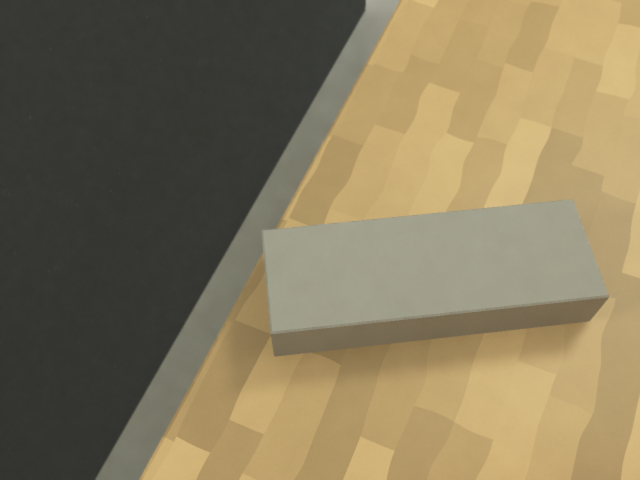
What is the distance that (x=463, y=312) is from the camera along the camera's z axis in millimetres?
337

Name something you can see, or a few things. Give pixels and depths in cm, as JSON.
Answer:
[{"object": "block", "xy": [429, 277], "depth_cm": 34.6}]

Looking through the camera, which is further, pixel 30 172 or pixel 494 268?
pixel 30 172

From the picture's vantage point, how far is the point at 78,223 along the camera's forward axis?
818mm

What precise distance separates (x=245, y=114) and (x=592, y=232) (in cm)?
87.9

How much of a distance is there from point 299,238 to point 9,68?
1.333 ft

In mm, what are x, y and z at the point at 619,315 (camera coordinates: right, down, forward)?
(159, 40, 369)

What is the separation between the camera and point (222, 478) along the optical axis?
12.81 inches

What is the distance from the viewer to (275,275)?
1.136ft

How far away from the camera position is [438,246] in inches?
13.98

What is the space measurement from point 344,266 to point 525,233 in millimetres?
96

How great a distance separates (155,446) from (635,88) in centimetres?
96.7

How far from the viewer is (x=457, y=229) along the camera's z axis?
360 millimetres

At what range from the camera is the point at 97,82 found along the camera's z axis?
2.480ft

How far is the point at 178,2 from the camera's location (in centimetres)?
85.8

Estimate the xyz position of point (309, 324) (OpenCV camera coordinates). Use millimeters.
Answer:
(-5, 41, 333)

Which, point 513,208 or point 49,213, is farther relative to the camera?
point 49,213
